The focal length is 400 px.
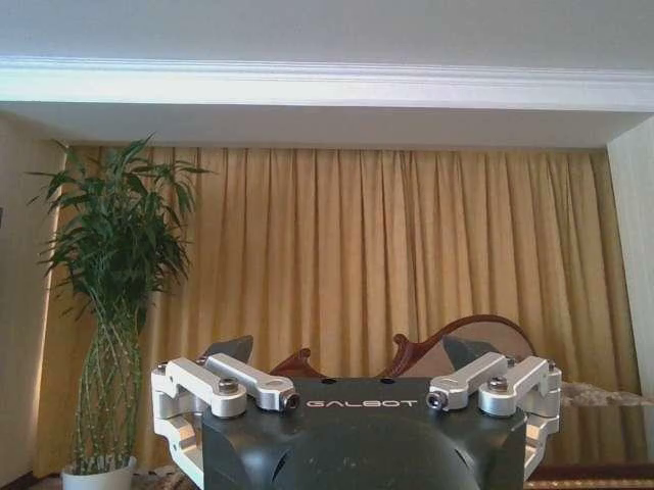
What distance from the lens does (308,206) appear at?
294.3cm

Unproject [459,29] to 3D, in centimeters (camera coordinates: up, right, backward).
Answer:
(108.8, 64.7, -196.7)

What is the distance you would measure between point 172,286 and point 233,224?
1.993ft

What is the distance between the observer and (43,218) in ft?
8.672

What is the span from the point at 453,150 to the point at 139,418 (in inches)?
114.69

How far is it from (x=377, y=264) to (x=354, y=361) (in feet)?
2.275

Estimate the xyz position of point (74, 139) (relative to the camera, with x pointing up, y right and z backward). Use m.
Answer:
(0.742, -1.704, -2.682)

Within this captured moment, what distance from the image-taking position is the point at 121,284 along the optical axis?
2066 mm

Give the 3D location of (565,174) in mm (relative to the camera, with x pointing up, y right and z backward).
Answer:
(586, 1840, -3092)

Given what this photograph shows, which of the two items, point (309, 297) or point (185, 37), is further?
point (309, 297)

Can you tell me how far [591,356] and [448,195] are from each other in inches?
60.88

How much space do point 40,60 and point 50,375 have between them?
6.334 ft

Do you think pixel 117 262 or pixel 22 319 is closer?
pixel 117 262

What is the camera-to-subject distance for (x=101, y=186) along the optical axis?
2.113m

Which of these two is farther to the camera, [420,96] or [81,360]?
[81,360]

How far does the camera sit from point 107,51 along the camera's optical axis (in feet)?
6.968

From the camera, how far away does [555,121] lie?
2438 millimetres

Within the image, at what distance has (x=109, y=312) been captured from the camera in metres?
2.076

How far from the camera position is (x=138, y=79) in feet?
7.269

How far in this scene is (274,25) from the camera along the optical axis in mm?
1942

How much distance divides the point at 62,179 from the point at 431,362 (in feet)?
7.512
